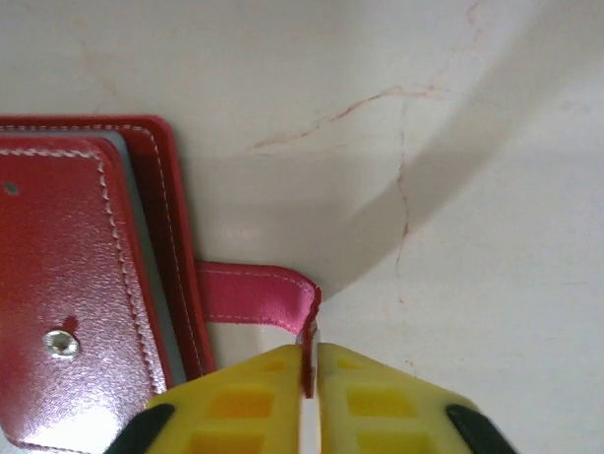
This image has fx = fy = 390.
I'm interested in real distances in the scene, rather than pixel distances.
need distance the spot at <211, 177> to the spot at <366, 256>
4.6 centimeters
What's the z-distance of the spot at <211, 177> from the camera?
9.9 centimeters
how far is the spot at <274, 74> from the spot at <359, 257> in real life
5.2 centimeters
